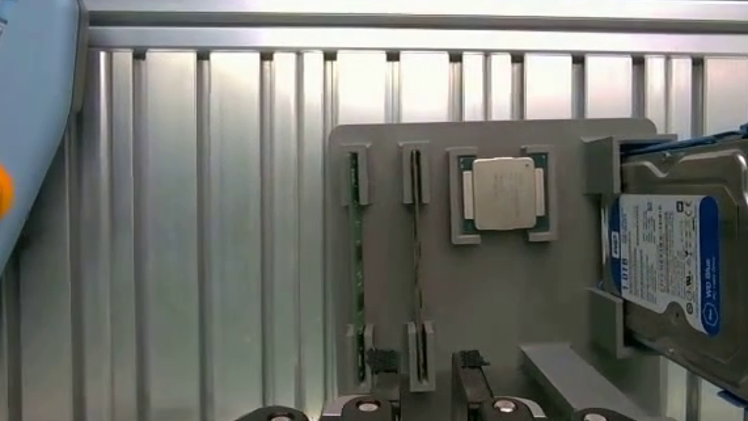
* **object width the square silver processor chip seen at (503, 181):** 3.8cm.
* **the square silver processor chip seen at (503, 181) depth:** 31.0cm.
